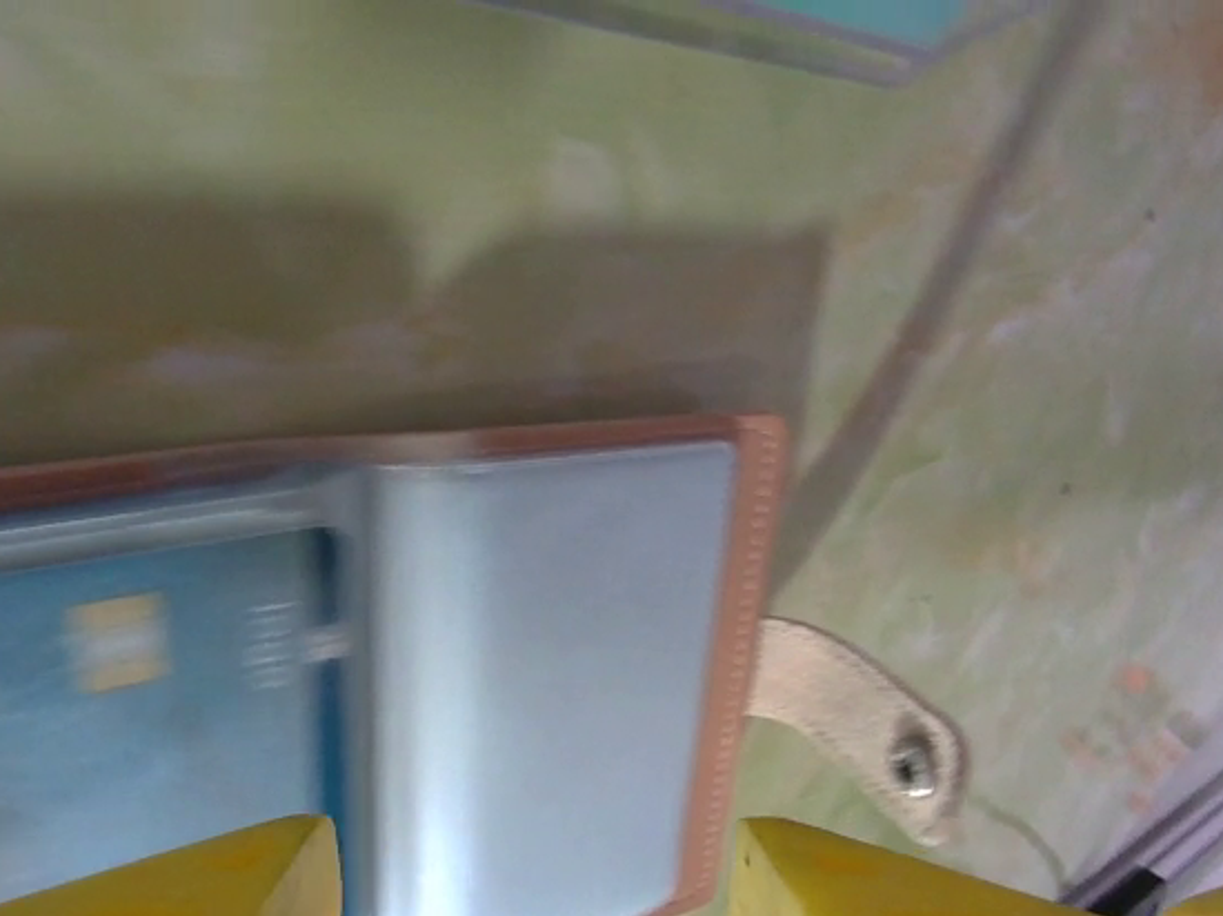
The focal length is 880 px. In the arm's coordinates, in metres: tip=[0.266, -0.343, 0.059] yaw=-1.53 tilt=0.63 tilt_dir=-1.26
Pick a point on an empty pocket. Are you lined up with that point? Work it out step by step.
Empty pocket: pixel (545, 668)
Going straight down, the gripper lands at: (402, 686)
Error right in the image ≈ 0.024 m
Error up in the image ≈ -0.005 m (measured in the arm's xy plane; from this camera angle, the point appears above the landing spot)
Image right, in the arm's axes = (cos(yaw), sin(yaw)) = (cos(-1.53), sin(-1.53)) = (0.041, -0.999)
Image up, in the arm's axes = (-sin(yaw), cos(yaw)) = (0.999, 0.041)
Move = error right · image right + error up · image up = 0.024 · (0.041, -0.999) + (-0.005) · (0.999, 0.041) = (-0.004, -0.024) m
New position = tip + move = (0.266, -0.343) + (-0.004, -0.024) = (0.262, -0.367) m
Distance to move = √((-0.004)² + (-0.024)²) = 0.024 m
Lined up (within 0.02 m)? 0.024 ≥ 0.02, so no
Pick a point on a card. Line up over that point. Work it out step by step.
Card: pixel (78, 668)
Going straight down, the gripper lands at: (402, 686)
Error right in the image ≈ -0.038 m
Error up in the image ≈ 0.014 m
Image right, in the arm's axes = (cos(yaw), sin(yaw)) = (cos(-1.53), sin(-1.53)) = (0.041, -0.999)
Image up, in the arm's axes = (-sin(yaw), cos(yaw)) = (0.999, 0.041)
Move = error right · image right + error up · image up = -0.038 · (0.041, -0.999) + 0.014 · (0.999, 0.041) = (0.012, 0.039) m
New position = tip + move = (0.266, -0.343) + (0.012, 0.039) = (0.278, -0.304) m
Distance to move = √(0.012² + 0.039²) = 0.041 m
Lined up already (within 0.02 m)? 0.041 ≥ 0.02, so no
